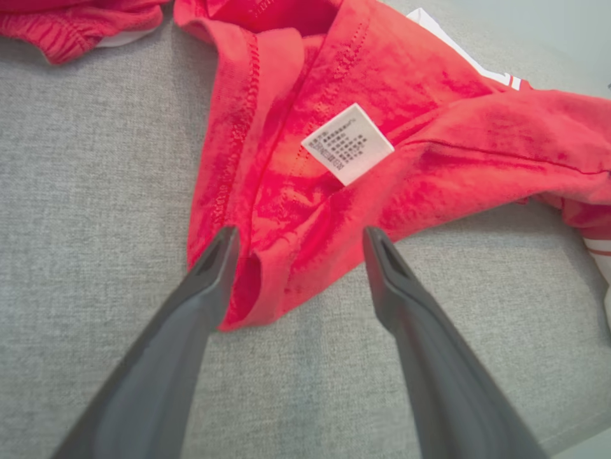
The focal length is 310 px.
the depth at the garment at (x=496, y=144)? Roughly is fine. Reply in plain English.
145 millimeters or so.
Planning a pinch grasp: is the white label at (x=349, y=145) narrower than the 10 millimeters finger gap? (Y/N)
N
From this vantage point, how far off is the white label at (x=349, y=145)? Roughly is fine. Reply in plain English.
Close to 125 millimeters.
